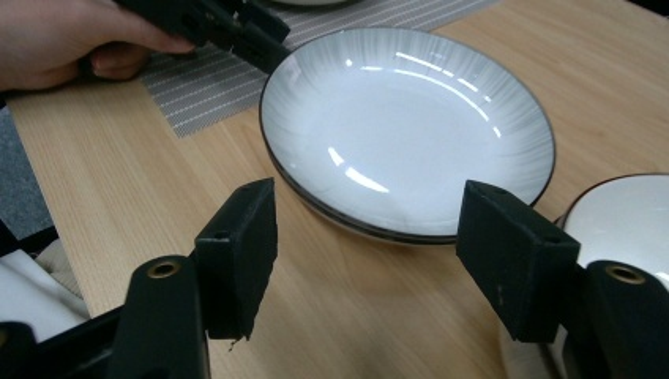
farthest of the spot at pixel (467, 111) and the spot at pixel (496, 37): the spot at pixel (496, 37)
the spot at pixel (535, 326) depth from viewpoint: 7.2cm
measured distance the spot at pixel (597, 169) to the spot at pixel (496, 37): 17.0cm
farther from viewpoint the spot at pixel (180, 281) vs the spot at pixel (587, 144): the spot at pixel (587, 144)
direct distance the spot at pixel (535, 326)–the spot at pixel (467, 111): 20.5cm
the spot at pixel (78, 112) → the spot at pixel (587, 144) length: 37.9cm
